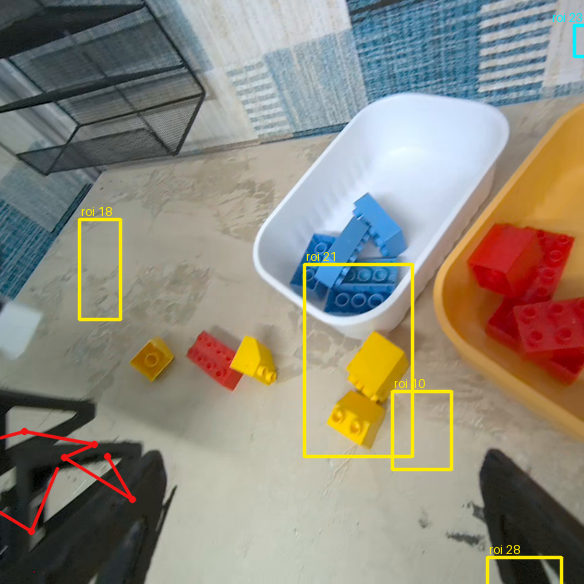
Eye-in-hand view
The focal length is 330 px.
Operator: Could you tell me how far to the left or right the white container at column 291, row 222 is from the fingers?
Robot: To line the gripper up with the white container at column 291, row 222, it needs to move 2.9cm left.
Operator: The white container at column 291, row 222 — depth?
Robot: The image puts the white container at column 291, row 222 at a depth of 34.9cm.
